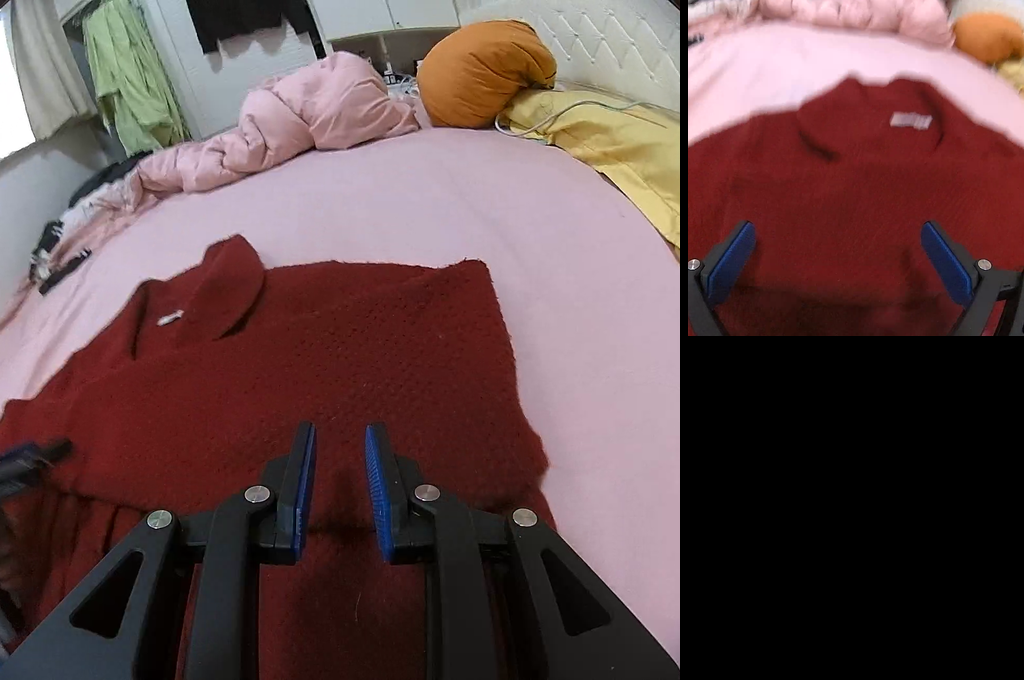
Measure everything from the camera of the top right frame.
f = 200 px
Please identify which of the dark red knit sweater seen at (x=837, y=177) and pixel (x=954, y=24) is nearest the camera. The dark red knit sweater seen at (x=837, y=177).
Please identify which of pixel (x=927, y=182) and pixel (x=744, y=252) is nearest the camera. Pixel (x=744, y=252).
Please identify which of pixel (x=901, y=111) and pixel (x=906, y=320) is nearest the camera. Pixel (x=906, y=320).
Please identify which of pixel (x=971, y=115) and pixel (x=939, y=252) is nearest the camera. Pixel (x=939, y=252).
